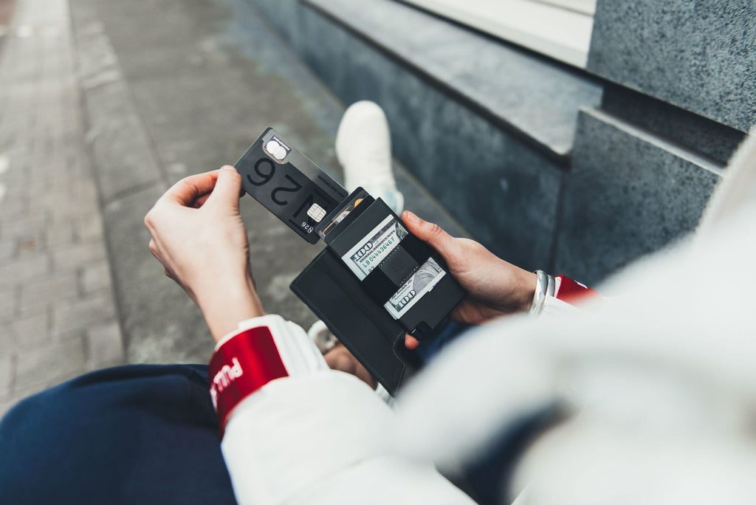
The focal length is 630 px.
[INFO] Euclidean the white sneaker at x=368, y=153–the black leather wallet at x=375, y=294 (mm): 379
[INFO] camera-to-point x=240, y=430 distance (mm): 375
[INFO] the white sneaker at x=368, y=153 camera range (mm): 890
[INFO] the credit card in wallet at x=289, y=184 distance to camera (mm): 587
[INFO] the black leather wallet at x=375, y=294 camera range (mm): 554
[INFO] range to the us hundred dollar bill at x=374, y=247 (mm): 542
